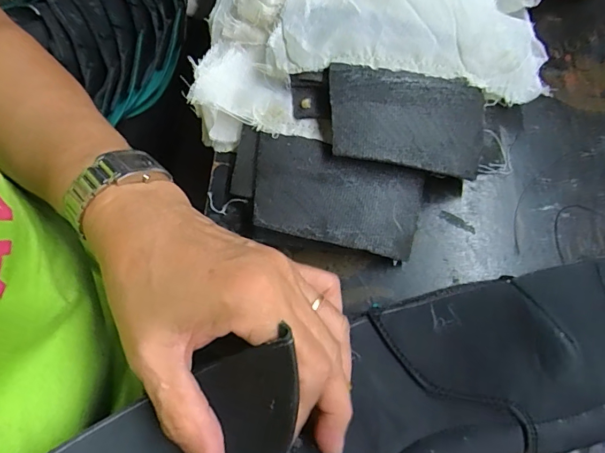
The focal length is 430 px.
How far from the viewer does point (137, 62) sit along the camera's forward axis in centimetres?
53.7

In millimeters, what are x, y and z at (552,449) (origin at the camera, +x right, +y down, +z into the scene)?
(111, 99, 189)

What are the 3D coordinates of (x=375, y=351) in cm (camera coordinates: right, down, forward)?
(3.9, 6.6, 22.5)

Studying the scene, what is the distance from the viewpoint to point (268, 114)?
0.952 ft

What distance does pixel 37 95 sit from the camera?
251mm

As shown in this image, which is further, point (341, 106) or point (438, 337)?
point (341, 106)

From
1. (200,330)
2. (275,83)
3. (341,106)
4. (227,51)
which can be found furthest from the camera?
(227,51)

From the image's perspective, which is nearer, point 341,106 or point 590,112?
point 341,106

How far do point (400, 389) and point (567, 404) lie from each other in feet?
0.24

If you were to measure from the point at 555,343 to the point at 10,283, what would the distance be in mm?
244

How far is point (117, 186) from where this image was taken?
0.706 feet

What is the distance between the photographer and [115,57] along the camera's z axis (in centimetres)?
50.8

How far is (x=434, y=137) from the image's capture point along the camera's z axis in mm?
270

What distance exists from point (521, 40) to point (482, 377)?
22.7 cm

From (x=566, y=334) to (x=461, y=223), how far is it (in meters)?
0.11

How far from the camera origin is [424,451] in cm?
19.9

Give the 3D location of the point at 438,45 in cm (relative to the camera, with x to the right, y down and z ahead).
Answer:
(8.9, -11.8, 28.0)

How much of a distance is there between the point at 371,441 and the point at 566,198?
210 millimetres

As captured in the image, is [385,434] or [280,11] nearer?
[385,434]

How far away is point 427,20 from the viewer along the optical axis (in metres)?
0.29

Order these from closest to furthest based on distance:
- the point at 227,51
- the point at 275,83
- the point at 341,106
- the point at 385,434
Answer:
the point at 385,434 → the point at 341,106 → the point at 275,83 → the point at 227,51

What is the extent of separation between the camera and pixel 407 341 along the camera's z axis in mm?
222

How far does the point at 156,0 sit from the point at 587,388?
617 mm
